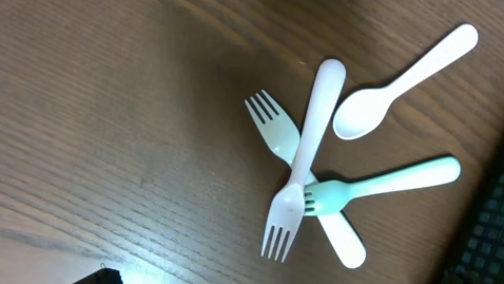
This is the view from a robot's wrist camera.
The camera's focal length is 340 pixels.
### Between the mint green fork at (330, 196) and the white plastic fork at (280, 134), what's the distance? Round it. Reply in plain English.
The Euclidean distance from the mint green fork at (330, 196) to the white plastic fork at (280, 134) measures 6cm.

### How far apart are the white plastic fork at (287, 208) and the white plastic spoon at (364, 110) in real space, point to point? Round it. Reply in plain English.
A string stretched from the white plastic fork at (287, 208) to the white plastic spoon at (364, 110) would measure 10cm.

